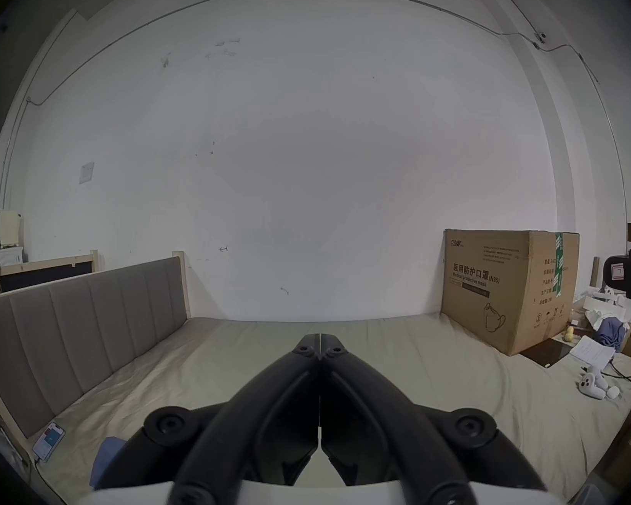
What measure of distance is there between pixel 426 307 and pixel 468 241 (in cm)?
47.7

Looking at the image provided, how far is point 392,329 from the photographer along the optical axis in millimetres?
1003

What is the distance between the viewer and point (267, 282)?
115.3 centimetres

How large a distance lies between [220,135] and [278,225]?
0.645m

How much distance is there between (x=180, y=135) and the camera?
1.055 meters

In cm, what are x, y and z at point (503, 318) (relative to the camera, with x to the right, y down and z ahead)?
(76.5, 28.4, 65.3)

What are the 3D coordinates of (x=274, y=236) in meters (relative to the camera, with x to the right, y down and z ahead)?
(-0.216, -0.084, 1.131)

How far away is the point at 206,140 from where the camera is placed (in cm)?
106.7

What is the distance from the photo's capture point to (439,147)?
3.567 ft

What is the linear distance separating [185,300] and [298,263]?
705 millimetres

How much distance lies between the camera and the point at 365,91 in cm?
104.8

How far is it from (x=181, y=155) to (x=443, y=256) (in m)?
1.685

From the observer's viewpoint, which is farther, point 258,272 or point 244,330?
point 258,272

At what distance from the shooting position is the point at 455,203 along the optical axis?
1.126m

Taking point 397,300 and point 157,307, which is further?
point 397,300

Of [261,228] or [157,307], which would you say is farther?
[261,228]

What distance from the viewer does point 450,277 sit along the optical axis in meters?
1.097

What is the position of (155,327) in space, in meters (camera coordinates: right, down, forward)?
(-0.728, 0.349, 0.789)

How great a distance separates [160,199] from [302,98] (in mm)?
1042

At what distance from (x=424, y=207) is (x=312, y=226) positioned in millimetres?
647

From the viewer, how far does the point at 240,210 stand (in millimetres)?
1114
